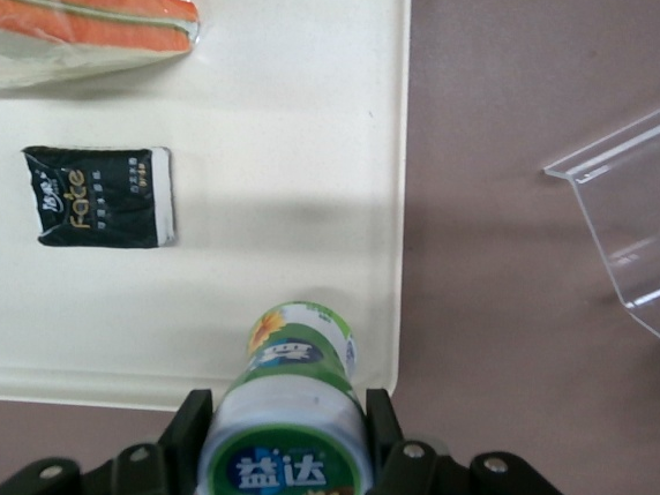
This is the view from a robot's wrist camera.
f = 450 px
sandwich position in the image ... (x=74, y=22)
the green gum camera range ... 12.7 cm.
pixel of the packet ... (x=100, y=195)
the surface at (x=612, y=276) depth ... 25.1 cm.
